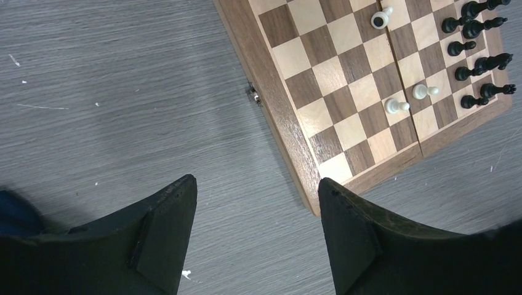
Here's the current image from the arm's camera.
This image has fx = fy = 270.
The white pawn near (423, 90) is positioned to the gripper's right.
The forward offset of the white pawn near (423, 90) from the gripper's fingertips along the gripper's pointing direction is 144 millimeters.
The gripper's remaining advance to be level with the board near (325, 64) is 145 millimeters.
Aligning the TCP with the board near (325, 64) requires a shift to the right.
